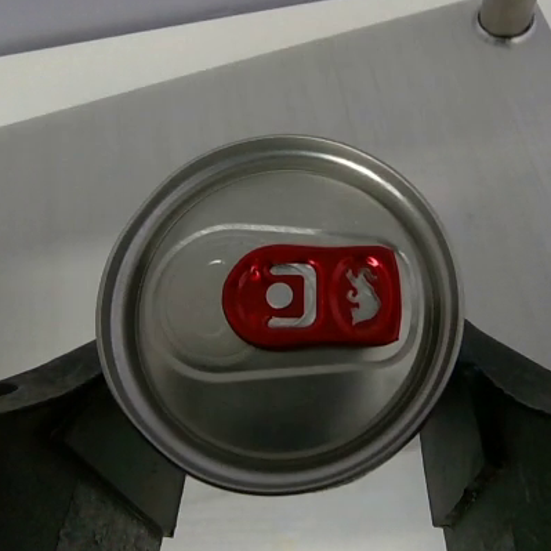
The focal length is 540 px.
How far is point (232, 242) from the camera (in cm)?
7.8
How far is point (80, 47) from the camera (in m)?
0.38
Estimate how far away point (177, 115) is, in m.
0.27
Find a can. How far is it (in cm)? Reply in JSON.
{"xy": [281, 300], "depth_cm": 7.3}
